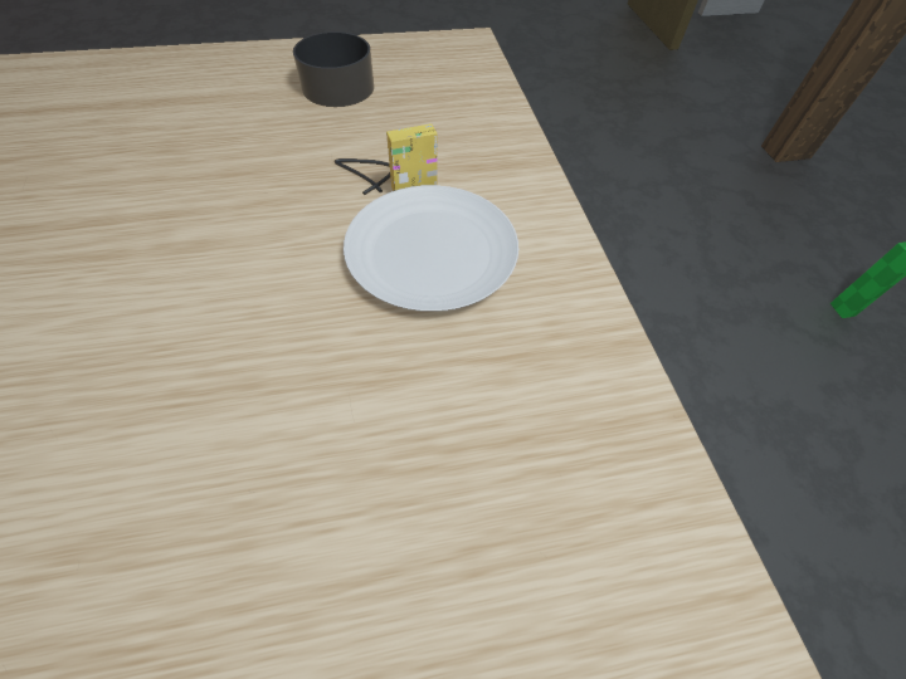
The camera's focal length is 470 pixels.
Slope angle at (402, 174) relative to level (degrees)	90
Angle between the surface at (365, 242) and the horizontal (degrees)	23
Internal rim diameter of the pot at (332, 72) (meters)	0.099
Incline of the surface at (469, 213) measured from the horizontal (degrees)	22
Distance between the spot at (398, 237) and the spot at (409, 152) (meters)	0.092
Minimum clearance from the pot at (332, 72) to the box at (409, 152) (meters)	0.193
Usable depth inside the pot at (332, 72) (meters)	0.049
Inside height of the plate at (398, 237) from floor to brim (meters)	0.014
